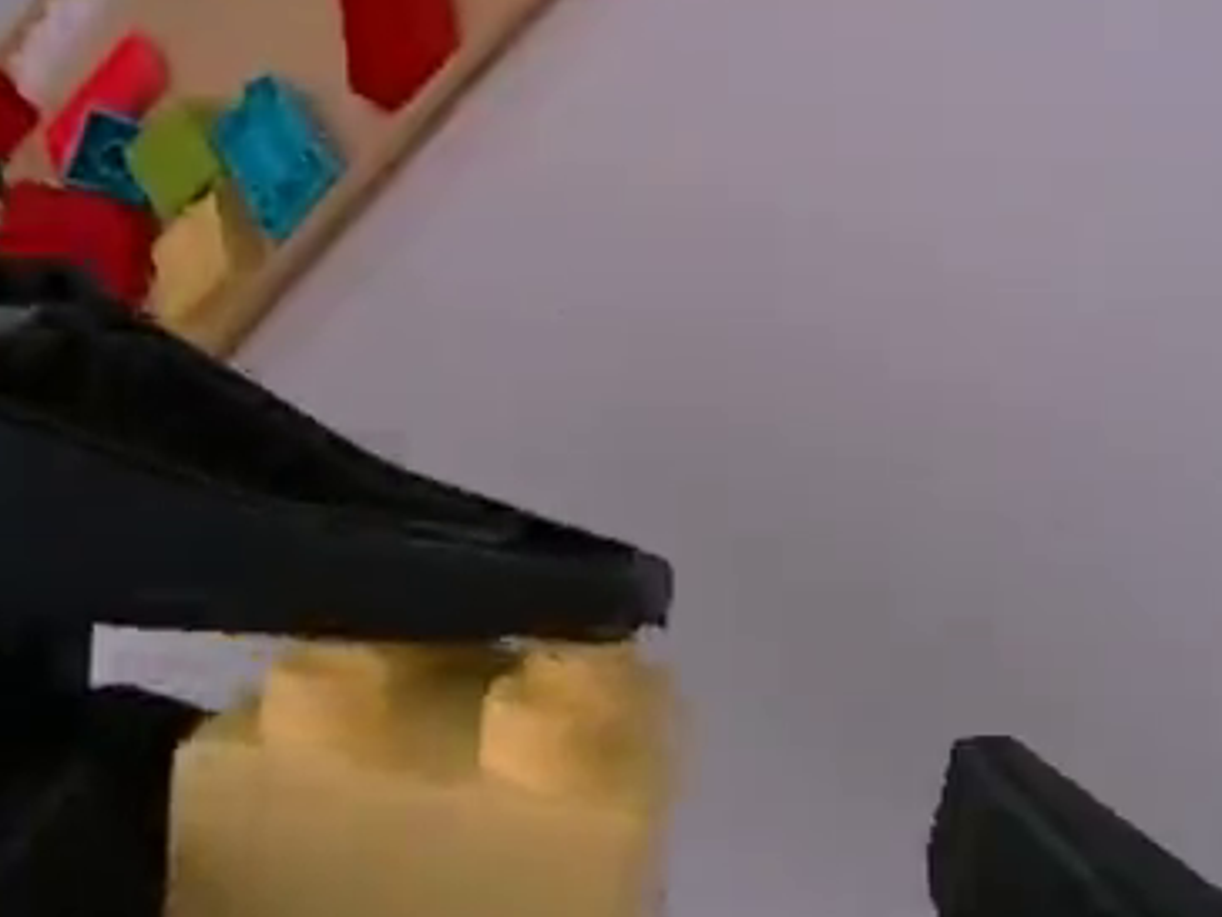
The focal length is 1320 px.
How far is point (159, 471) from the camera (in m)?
0.099
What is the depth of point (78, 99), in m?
0.555
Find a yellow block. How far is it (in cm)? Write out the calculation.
Location: (407, 905)
Edge pixels: (167, 827), (661, 880)
Size in the image = √((661 - 167)² + (880 - 827)²) = 497 px
Actual size ≈ 3.3 cm
Depth = focal length × actual size / size in the image = 1320 × 3.3 / 497 = 8.8 cm
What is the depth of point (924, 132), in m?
0.326
